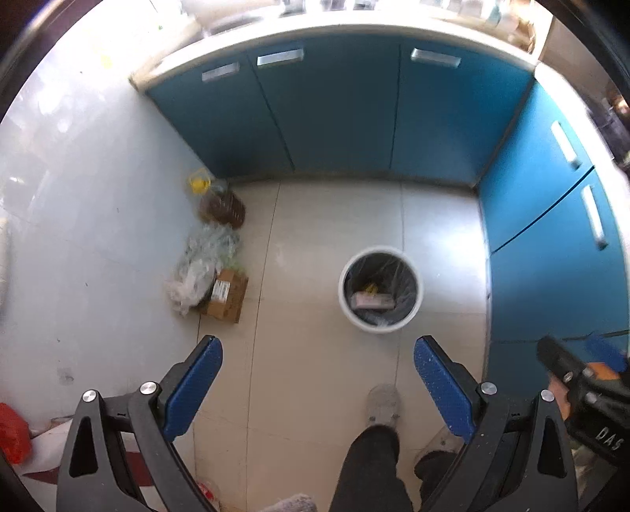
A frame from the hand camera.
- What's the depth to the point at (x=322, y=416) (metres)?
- 0.818 m
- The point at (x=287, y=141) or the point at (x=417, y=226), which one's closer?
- the point at (x=287, y=141)
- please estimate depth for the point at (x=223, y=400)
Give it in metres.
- 0.903 m
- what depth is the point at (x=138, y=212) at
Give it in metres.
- 0.635 m
